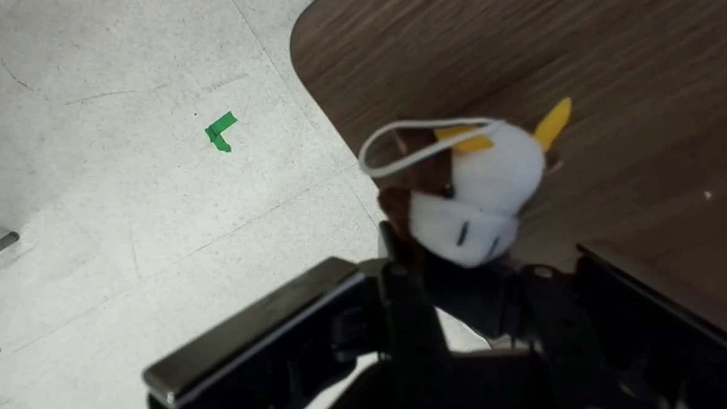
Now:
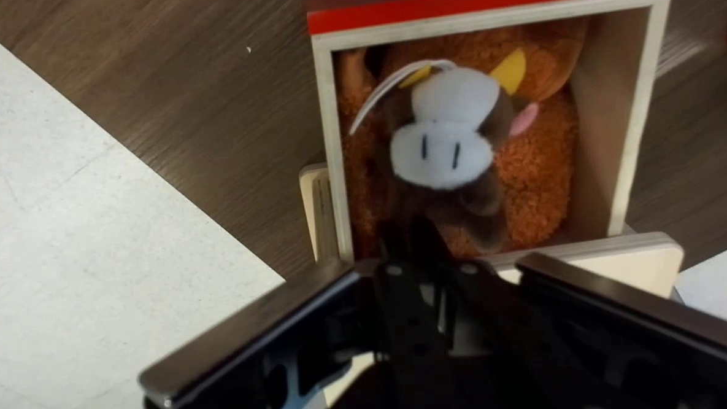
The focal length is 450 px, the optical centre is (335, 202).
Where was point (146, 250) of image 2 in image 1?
hidden
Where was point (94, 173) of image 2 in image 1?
[216, 252]
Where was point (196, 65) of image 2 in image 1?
[610, 209]
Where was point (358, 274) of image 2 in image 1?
on the gripper
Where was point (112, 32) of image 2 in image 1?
hidden
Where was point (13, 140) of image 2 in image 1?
[150, 210]
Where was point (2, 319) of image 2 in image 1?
[90, 385]
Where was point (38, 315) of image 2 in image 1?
[126, 387]
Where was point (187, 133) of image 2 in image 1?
hidden
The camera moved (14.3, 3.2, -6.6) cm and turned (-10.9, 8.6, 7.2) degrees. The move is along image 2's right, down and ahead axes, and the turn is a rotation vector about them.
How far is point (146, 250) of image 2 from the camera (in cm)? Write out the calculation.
In image 1: hidden, so can't triangulate
Estimated depth ≈ 120.4 cm
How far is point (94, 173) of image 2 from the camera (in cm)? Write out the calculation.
In image 1: (216, 252)
Lens distortion: small
Corrected for the turn = (216, 252) rotated by (10.9, -8.6, -7.2) degrees = (143, 186)
Shift in x = 143 − 94 = 49 px
Pixels from centre = 143 − 335 = -192 px
Depth = (focal length × move right − pixels from centre × move ahead) ÷ shift = (450 × 14.3 − (-192) × (-6.6)) ÷ 49 = (6435 − 1267.2) ÷ 49 = 5167.8 ÷ 49 = 105.5 cm
